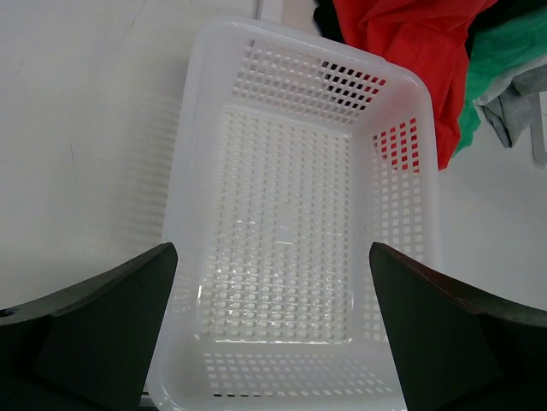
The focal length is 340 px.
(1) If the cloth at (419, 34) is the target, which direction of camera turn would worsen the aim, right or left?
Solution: left
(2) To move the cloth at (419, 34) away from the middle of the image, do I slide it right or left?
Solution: right
